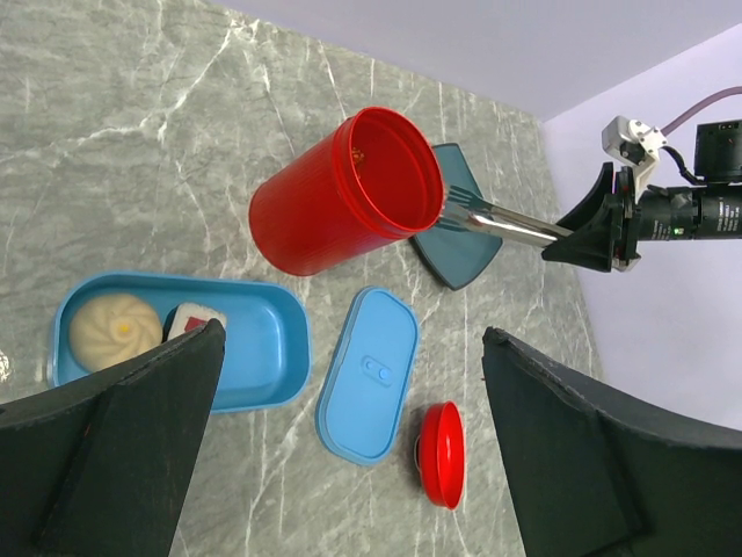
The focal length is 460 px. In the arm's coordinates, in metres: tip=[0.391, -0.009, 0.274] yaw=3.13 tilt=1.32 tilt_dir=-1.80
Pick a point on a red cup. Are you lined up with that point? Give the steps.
Red cup: at (377, 163)
Where the gripper would land if it went straight down: (136, 396)
Gap right in the image ≈ 0.144 m
Gap up in the image ≈ 0.219 m
Image right, in the arm's axes = (cos(yaw), sin(yaw)) = (cos(3.13), sin(3.13)) = (-1.000, 0.012)
Image up, in the arm's axes = (-sin(yaw), cos(yaw)) = (-0.012, -1.000)
Move = gap right · image right + gap up · image up = 0.144 · (-1.000, 0.012) + 0.219 · (-0.012, -1.000) = (-0.147, -0.217) m
Goal = tip + move = (0.391, -0.009) + (-0.147, -0.217) = (0.244, -0.226) m
Distance to move = √((-0.147)² + (-0.217)²) = 0.262 m
Lined up (within 0.02 m)? 0.262 ≥ 0.02, so no
